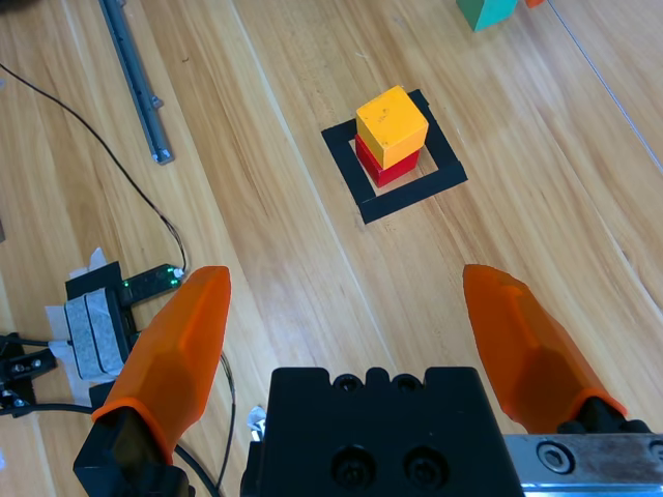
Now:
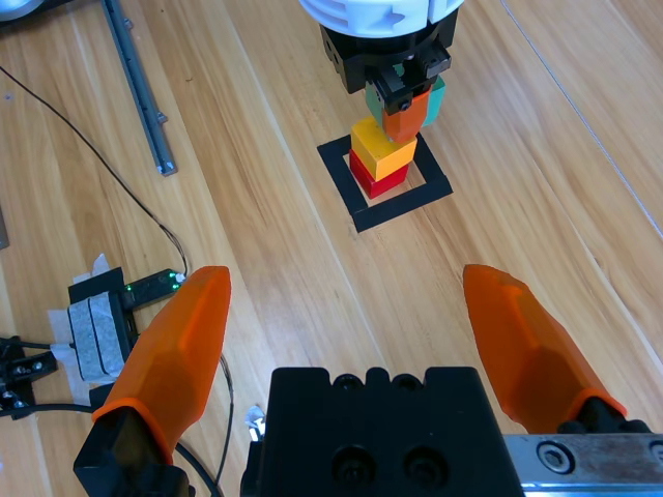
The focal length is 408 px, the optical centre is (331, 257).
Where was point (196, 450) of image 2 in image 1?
[196, 451]
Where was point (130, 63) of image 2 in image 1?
[122, 44]
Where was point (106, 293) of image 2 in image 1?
[102, 289]
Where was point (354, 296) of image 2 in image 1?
[361, 292]
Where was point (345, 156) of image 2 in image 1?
[351, 142]
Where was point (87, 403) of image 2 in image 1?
[87, 402]
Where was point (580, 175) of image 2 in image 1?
[609, 159]
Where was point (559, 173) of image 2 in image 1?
[585, 157]
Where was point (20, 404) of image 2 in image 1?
[20, 402]
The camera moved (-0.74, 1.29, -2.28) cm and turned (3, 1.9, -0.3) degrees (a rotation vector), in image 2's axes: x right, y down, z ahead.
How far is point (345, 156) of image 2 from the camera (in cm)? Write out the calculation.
Match in image 1: (351, 142)
Lens distortion: small
With the camera's turn undone = (351, 142) rotated by (-3, -1.9, 0.3) degrees = (338, 165)
Parallax in y = 165 − 156 = 9 px, too small to triangulate
Depth ≈ 41.4 cm
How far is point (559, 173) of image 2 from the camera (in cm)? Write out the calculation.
Match in image 1: (585, 157)
Lens distortion: small
With the camera's turn undone = (585, 157) rotated by (-3, -1.9, 0.3) degrees = (564, 182)
Parallax in y = 182 − 173 = 9 px, too small to triangulate
Depth ≈ 39.5 cm
